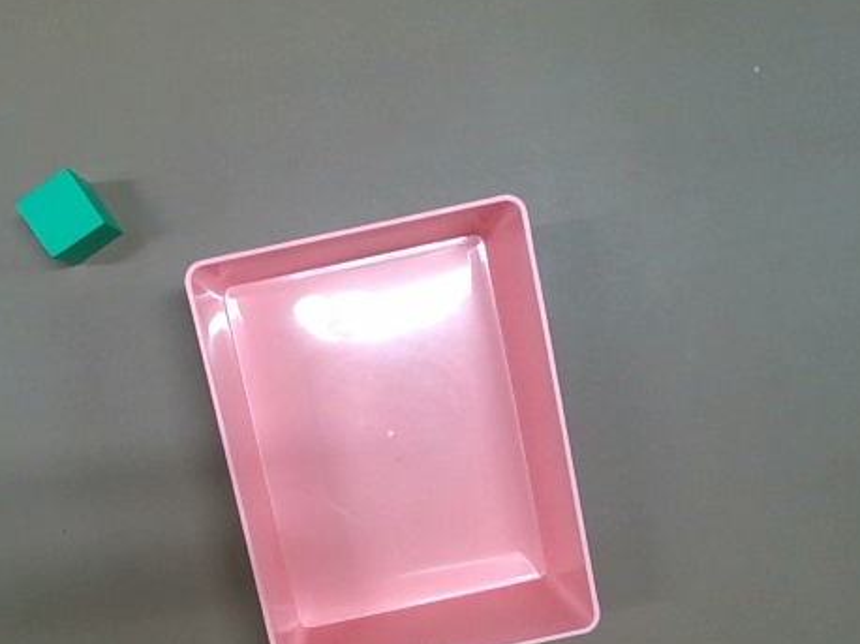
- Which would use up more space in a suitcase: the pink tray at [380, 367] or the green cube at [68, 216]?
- The pink tray
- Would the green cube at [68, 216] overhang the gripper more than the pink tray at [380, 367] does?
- No
